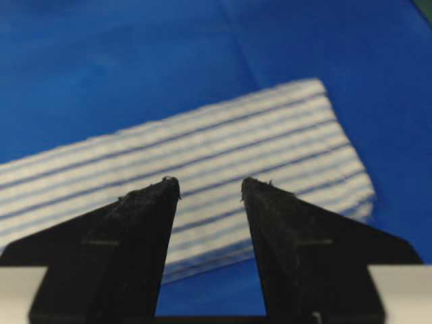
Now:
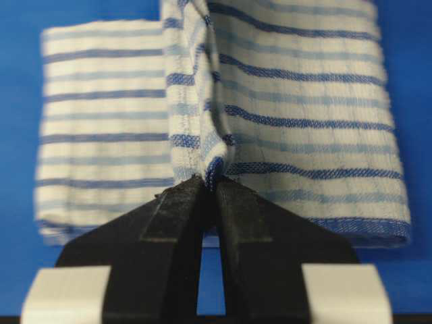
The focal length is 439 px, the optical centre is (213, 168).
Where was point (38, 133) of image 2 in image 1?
out of view
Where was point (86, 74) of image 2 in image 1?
out of view
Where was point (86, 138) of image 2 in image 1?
out of view
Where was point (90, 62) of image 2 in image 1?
out of view
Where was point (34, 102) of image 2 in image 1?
out of view
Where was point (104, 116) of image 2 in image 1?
out of view
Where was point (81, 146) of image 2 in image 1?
out of view
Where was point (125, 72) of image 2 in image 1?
out of view
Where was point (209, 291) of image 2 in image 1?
out of view
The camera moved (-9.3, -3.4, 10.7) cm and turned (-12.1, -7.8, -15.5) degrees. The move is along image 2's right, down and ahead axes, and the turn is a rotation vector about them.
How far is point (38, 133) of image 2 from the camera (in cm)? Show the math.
Match in image 1: out of view, so can't triangulate
Estimated depth ≈ 25.2 cm
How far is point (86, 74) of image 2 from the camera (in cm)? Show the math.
Match in image 1: out of view, so can't triangulate
Estimated depth ≈ 25.9 cm
